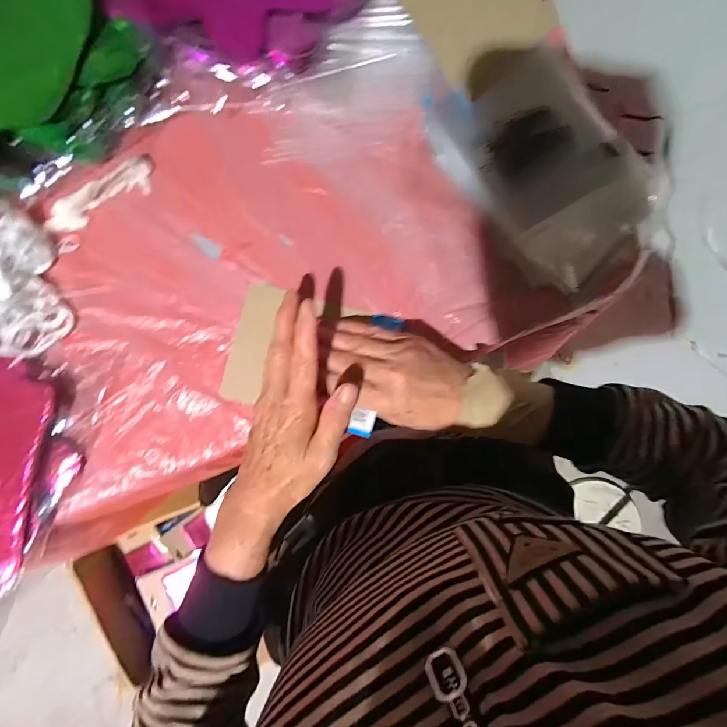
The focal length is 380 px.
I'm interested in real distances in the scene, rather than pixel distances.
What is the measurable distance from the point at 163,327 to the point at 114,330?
1.80 inches

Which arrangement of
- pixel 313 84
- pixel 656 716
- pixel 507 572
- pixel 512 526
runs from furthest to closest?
pixel 313 84
pixel 512 526
pixel 507 572
pixel 656 716

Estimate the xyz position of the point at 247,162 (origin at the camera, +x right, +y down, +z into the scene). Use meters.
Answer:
(-0.109, -0.188, 0.356)

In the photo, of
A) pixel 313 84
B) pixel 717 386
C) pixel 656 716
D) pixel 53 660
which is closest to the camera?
pixel 656 716

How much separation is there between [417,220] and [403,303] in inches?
3.14

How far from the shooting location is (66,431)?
0.351m

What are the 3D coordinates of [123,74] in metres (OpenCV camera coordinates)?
(-0.199, -0.240, 0.315)

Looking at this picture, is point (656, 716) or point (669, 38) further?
point (669, 38)

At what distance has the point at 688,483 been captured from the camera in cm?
29.7

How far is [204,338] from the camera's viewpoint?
1.182 ft

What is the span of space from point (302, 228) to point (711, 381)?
0.680 m

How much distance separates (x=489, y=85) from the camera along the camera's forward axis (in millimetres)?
352

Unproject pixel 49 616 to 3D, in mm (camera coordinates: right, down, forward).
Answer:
(-910, 732, 1102)

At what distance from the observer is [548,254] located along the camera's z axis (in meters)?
0.357

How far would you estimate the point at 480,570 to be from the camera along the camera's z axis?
0.726ft

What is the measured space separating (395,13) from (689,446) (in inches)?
17.30

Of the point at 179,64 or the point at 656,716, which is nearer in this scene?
the point at 656,716

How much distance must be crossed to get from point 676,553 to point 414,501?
7.47 inches

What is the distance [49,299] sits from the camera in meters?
0.343

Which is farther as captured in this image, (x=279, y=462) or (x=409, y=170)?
(x=409, y=170)

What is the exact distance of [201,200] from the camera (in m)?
0.354

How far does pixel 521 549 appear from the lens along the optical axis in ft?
0.722

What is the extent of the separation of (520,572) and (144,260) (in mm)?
381
